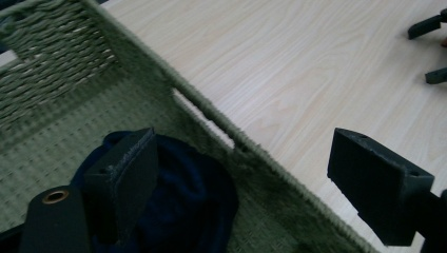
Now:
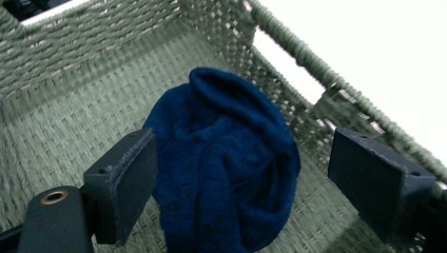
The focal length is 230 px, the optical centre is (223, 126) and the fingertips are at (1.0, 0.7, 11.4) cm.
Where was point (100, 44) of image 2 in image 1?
[30, 101]
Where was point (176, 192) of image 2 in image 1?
out of view
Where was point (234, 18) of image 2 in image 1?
[151, 74]
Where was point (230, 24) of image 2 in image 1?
[152, 77]
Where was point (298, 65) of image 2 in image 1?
[208, 119]
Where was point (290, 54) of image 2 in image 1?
[199, 109]
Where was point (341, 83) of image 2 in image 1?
[241, 138]
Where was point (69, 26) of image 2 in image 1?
out of view
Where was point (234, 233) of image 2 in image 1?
out of view
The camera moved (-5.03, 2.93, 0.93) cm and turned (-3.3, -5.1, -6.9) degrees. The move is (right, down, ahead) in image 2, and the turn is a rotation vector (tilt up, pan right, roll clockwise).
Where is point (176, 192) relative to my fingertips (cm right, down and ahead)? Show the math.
Match in image 1: out of view, so can't triangulate
Depth: about 12.9 cm
Right of the camera = (x - centre x) * depth / focal length = (176 - 223) * 12.9 / 230 = -2.6 cm
Down from the camera = (y - centre y) * depth / focal length = (192 - 126) * 12.9 / 230 = 3.7 cm
From the fingertips = (right, down, depth) - fingertips = (-2.6, 3.7, 12.9) - (1.0, 0.7, 11.4) = (-3.6, 3.0, 1.5) cm
Between the fingers? no
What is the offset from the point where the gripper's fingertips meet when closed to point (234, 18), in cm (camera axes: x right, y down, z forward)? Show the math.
Match in image 1: (151, 74)
Lens distortion: small
Corrected for the turn = (151, 74) rotated by (3.3, 5.1, 6.9) degrees = (179, 54)
Parallax in x = 179 - 234 = -55 px
Pixels from centre = 179 - 223 = -44 px
Depth = (focal length * move right - pixels from centre * move ahead) / parallax = (230 * (-5.03) - (-44) * 0.93) / (-55) = (-1156.9 - (-40.92)) / (-55) = -1115.98 / (-55) = 20.3 cm
Right of the camera = (x - centre x) * depth / focal length = (234 - 223) * 20.3 / 230 = 1.0 cm
Down from the camera = (y - centre y) * depth / focal length = (18 - 126) * 20.3 / 230 = -9.5 cm
From the fingertips = (right, down, depth) - fingertips = (1.0, -9.5, 20.3) - (1.0, 0.7, 11.4) = (0.0, -10.2, 8.9) cm
Between the fingers? no
